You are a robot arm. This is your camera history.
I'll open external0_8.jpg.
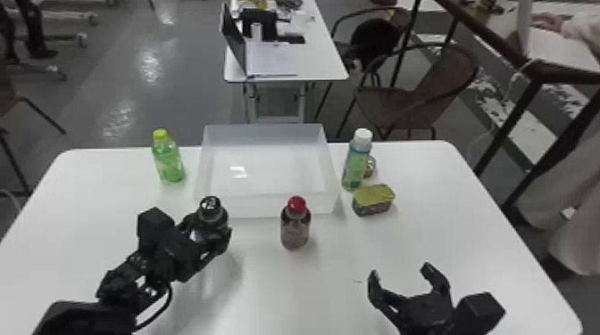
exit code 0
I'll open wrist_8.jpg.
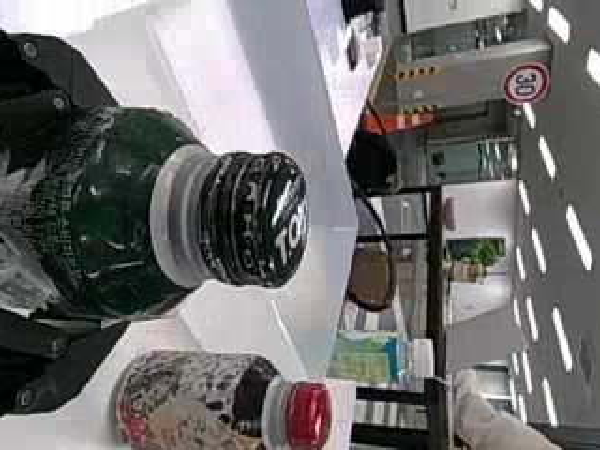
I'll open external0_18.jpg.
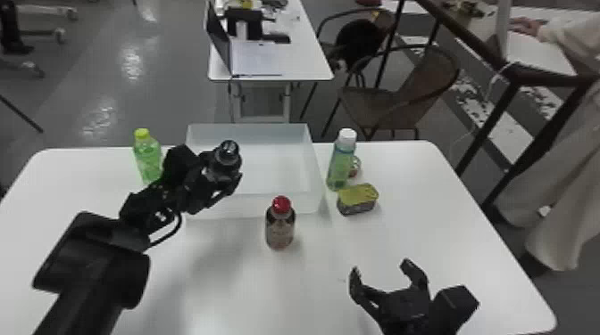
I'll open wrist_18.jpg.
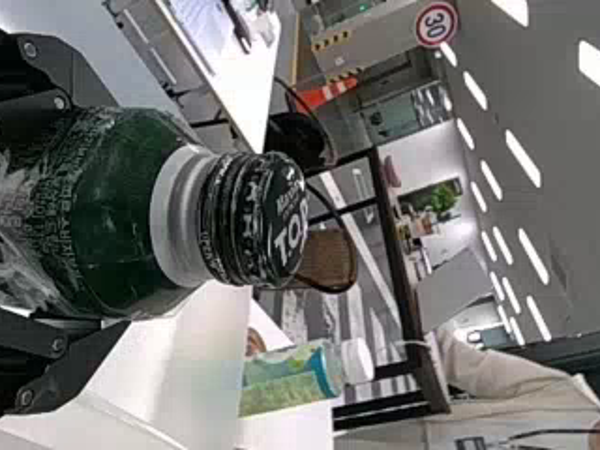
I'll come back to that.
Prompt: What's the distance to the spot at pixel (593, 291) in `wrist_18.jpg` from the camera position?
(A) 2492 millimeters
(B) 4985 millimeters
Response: (B) 4985 millimeters

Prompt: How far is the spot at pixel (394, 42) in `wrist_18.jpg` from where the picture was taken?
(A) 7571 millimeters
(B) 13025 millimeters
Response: (A) 7571 millimeters

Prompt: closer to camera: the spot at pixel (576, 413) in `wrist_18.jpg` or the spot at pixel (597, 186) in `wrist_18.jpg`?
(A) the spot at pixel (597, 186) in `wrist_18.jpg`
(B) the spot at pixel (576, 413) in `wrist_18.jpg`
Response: (B) the spot at pixel (576, 413) in `wrist_18.jpg`

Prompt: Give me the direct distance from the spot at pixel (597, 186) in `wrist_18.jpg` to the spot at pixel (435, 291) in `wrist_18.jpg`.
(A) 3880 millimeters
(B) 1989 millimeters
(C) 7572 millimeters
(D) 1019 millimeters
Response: (A) 3880 millimeters

